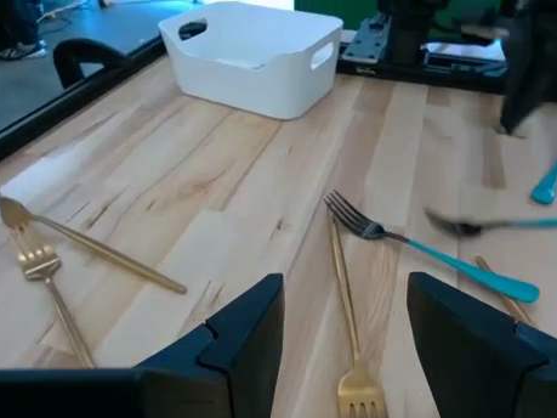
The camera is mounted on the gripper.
- Relative to my gripper, is the gold fork located at column 351, row 389 on the left or the right?
- Right.
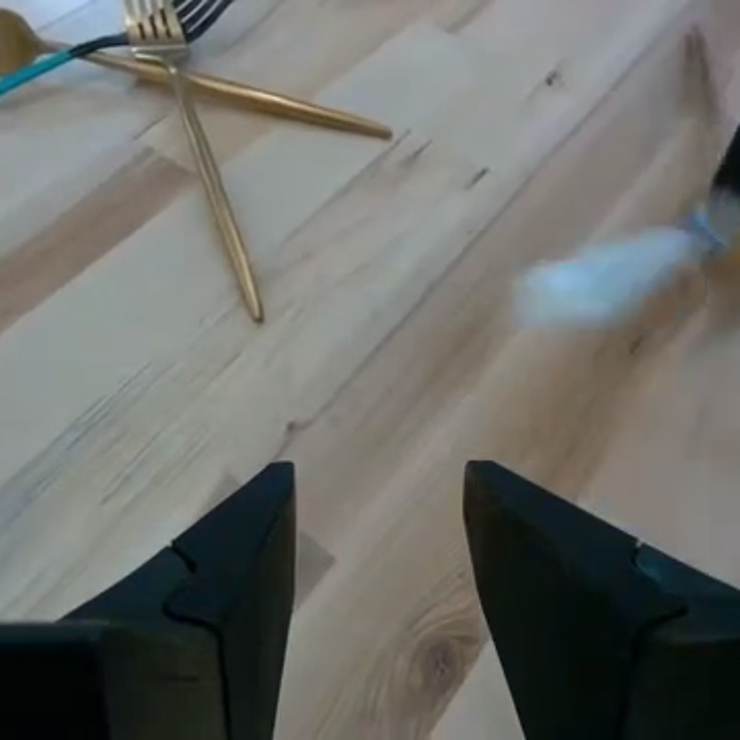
- Relative to my gripper, is the utensil located at column 613, row 274 on the left or the right?
- Right.
